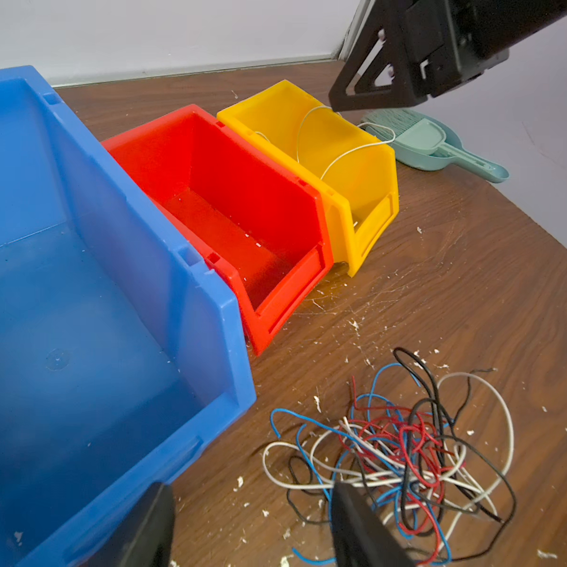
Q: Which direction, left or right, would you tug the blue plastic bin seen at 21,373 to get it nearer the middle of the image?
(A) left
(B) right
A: (B) right
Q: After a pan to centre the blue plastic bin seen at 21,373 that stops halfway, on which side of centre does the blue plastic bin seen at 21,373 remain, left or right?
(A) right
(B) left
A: (B) left
